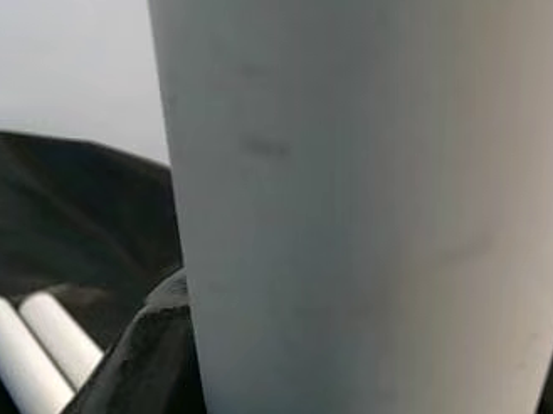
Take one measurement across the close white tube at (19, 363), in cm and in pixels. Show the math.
Actual size ≈ 2.7 cm
Edge pixels: (0, 376), (43, 349)
Apparent size = sqrt((43 - 0)^2 + (376 - 349)^2) = 51 px
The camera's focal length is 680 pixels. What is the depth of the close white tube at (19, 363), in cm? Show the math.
Distance = focal length * actual size / apparent size = 680 * 2.7 / 51 = 36.0 cm
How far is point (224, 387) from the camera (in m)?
0.061
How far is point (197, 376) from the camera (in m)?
0.066
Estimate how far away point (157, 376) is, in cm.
6.4
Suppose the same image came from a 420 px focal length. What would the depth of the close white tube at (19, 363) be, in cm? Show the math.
Distance = focal length * actual size / apparent size = 420 * 2.7 / 51 = 22.2 cm
